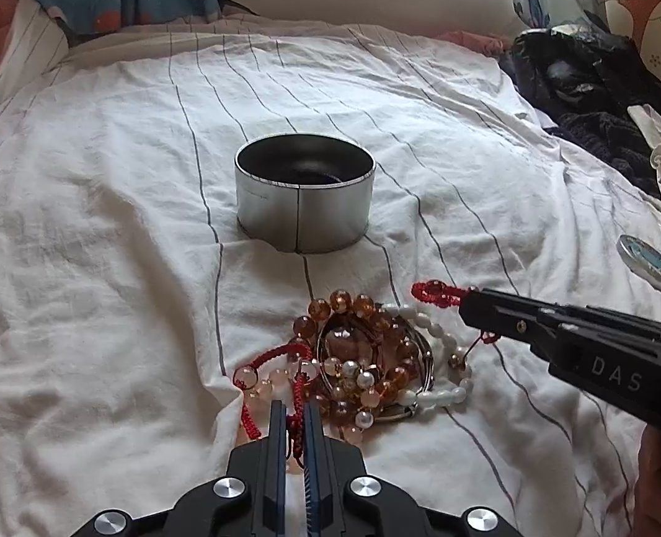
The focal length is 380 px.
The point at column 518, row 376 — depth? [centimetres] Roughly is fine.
19 cm.
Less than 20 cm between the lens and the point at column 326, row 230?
No.
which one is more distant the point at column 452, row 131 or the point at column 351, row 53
The point at column 351, row 53.
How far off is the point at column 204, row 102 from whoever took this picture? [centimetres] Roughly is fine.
45 cm.
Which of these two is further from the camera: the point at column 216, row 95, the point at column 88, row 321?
The point at column 216, row 95.
